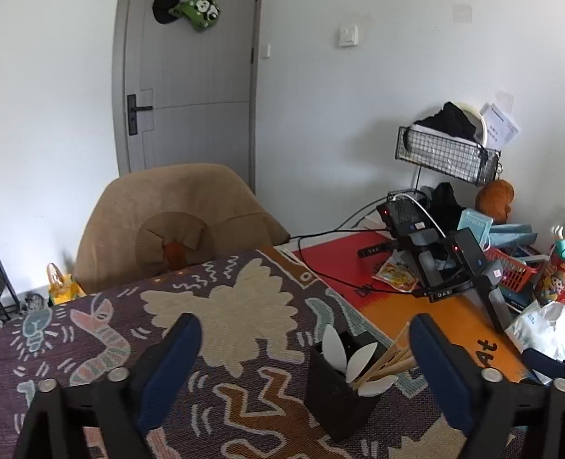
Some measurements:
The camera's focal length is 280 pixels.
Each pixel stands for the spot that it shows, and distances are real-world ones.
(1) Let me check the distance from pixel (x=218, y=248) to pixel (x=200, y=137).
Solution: The straight-line distance between pixel (x=218, y=248) and pixel (x=200, y=137) is 1.149 m.
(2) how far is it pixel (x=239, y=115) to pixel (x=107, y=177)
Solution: The actual distance between pixel (x=239, y=115) and pixel (x=107, y=177) is close to 0.895 m.
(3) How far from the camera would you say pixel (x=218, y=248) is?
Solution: In camera coordinates, pixel (x=218, y=248) has a depth of 0.702 m.
